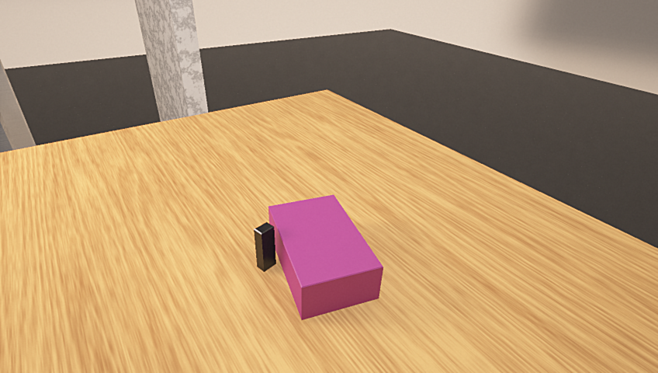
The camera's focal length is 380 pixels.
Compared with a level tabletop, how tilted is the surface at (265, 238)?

90 degrees

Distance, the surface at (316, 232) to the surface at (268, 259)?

56 mm

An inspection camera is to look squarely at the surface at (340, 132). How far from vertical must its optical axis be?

0 degrees

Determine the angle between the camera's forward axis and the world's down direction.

58 degrees

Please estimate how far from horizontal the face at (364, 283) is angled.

90 degrees

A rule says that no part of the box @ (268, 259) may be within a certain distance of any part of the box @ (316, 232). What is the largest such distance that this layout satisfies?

4 mm

